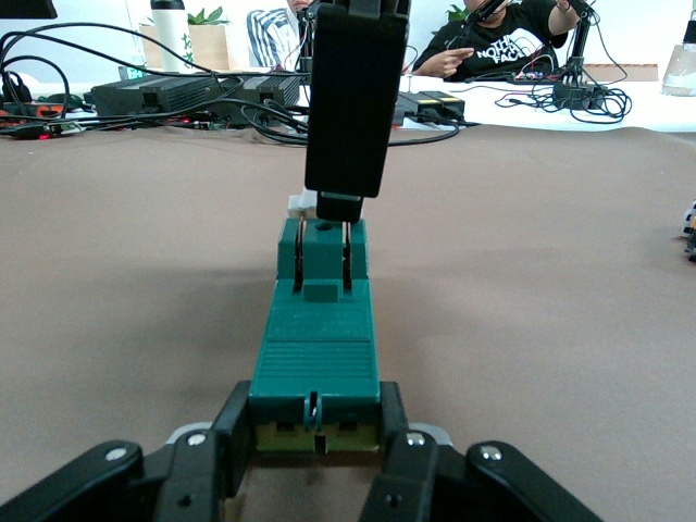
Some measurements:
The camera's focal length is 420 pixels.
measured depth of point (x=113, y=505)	0.102 m
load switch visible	1
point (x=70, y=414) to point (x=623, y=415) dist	0.221 m
